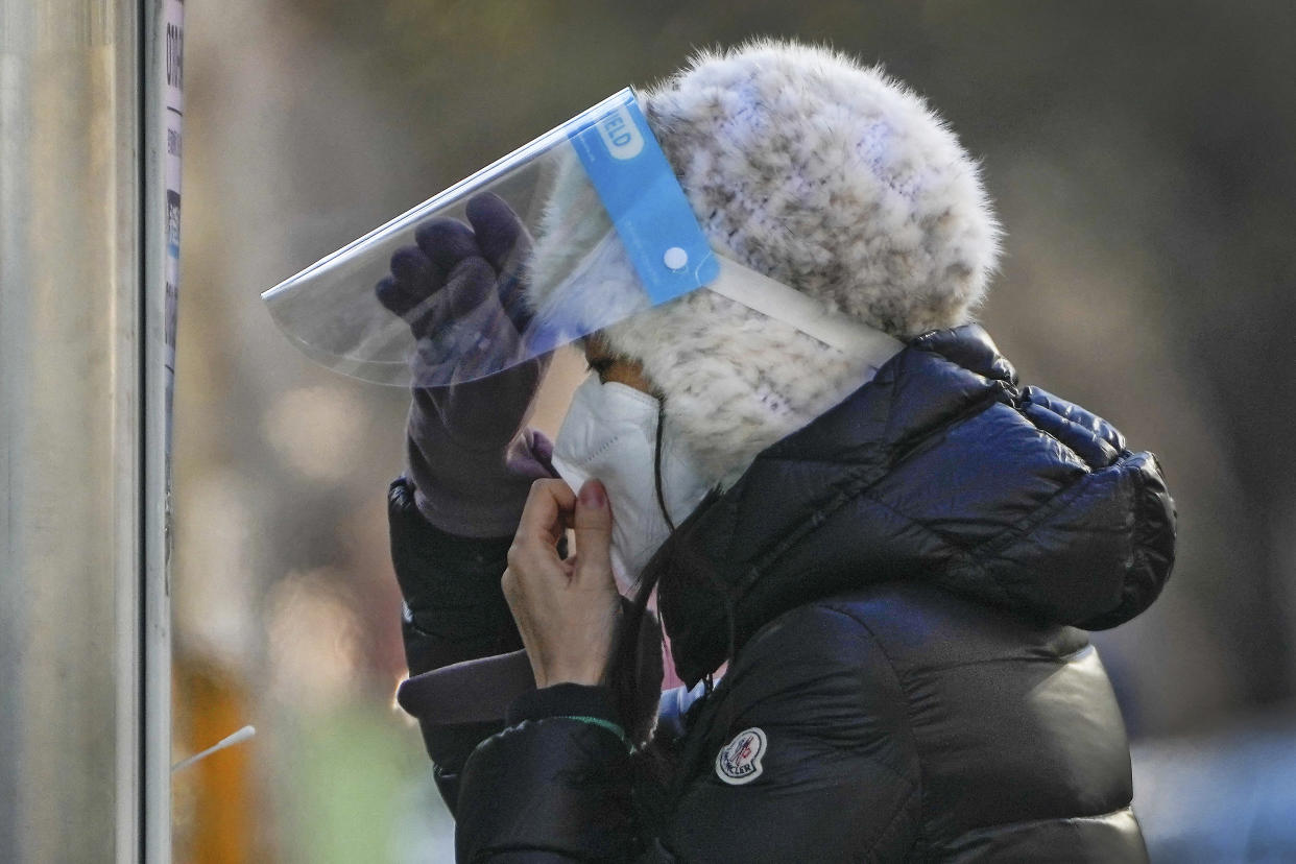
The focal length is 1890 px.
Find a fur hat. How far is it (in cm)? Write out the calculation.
Location: (789, 223)
Endpoints: (646, 366), (926, 106)
Span in pixels = sqrt((926 - 646)^2 + (366 - 106)^2) = 382 px
Physical span: about 21.9 cm
Distance from the camera = focal length * physical span / span in pixels = 1890 * 21.9 / 382 = 108.4 cm
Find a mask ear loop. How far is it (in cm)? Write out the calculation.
Location: (670, 524)
Endpoints: (654, 394), (714, 687)
Span in pixels = sqrt((714 - 654)^2 + (687 - 394)^2) = 299 px
Physical span: about 17.9 cm
Distance from the camera = focal length * physical span / span in pixels = 1890 * 17.9 / 299 = 113.1 cm
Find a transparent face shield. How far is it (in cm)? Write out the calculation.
Location: (531, 264)
Endpoints: (267, 301), (889, 337)
Span in pixels = sqrt((889 - 267)^2 + (337 - 301)^2) = 623 px
Physical span: about 38.8 cm
Distance from the camera = focal length * physical span / span in pixels = 1890 * 38.8 / 623 = 117.7 cm
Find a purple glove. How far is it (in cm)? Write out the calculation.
Location: (481, 411)
Endpoints: (468, 204), (478, 535)
Span in pixels = sqrt((478 - 468)^2 + (535 - 204)^2) = 331 px
Physical span: about 23.4 cm
Distance from the camera = focal length * physical span / span in pixels = 1890 * 23.4 / 331 = 133.6 cm
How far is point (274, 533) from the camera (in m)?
1.347
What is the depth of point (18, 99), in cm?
89.8
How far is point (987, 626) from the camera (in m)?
1.021
